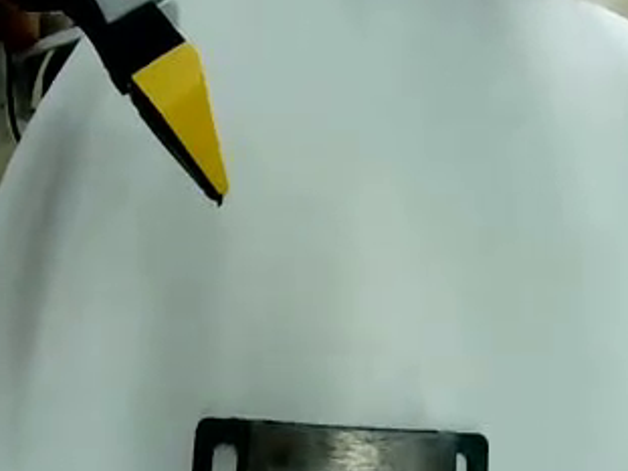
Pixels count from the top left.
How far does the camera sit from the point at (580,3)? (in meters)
Approx. 0.413 m

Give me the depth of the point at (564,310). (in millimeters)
Approx. 213 mm

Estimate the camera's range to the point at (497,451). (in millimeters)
Approx. 175 mm

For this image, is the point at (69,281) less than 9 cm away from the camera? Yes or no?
No

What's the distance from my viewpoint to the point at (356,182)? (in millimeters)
Approx. 247 mm

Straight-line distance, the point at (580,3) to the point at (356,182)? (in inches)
Approx. 17.7 in

